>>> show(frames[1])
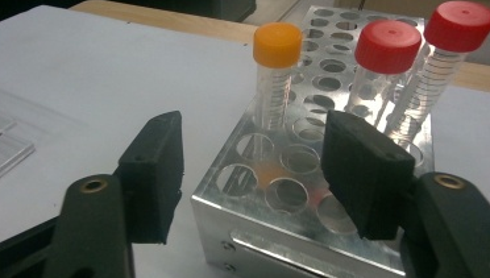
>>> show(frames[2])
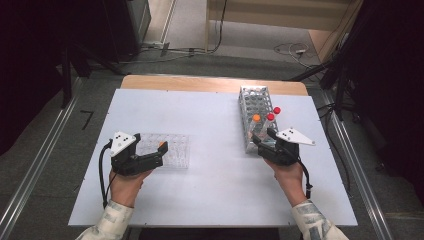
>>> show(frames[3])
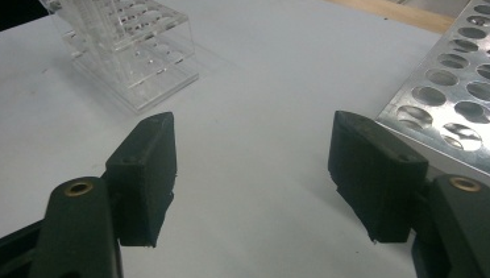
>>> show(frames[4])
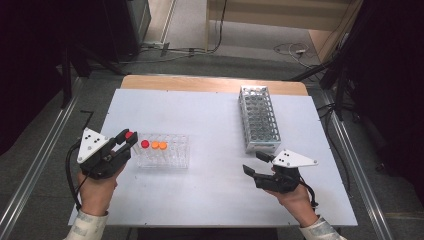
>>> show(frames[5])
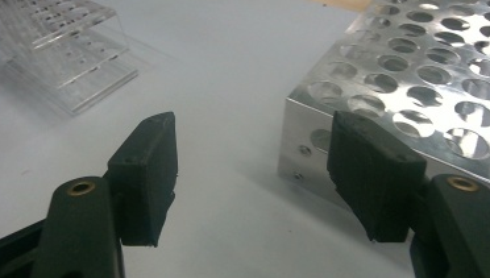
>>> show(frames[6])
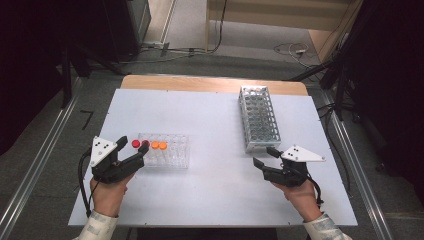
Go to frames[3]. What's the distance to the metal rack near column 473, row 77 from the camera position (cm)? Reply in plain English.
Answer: Seen from the camera, the metal rack near column 473, row 77 lies at a depth of 19 cm.
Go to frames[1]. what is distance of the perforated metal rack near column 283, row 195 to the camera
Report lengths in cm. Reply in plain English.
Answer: Looking through the camera, the perforated metal rack near column 283, row 195 is about 13 cm away.
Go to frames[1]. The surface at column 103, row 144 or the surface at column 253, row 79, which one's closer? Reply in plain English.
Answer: Of the surface at column 253, row 79 and the surface at column 103, row 144, the shallower in depth is the surface at column 103, row 144.
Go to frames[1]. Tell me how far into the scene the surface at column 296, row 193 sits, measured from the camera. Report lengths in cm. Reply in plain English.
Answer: The surface at column 296, row 193 is at a depth of 13 cm.
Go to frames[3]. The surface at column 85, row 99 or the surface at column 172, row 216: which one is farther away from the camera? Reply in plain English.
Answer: Of the pair the surface at column 85, row 99 and the surface at column 172, row 216, the one farther out is the surface at column 85, row 99.
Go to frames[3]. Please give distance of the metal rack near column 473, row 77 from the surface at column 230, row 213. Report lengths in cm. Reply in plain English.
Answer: The straight-line distance between the metal rack near column 473, row 77 and the surface at column 230, row 213 is 18 cm.
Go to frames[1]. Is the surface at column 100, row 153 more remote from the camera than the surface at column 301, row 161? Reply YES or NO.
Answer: YES
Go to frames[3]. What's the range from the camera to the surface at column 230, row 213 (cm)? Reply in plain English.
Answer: In camera coordinates, the surface at column 230, row 213 has a depth of 21 cm.
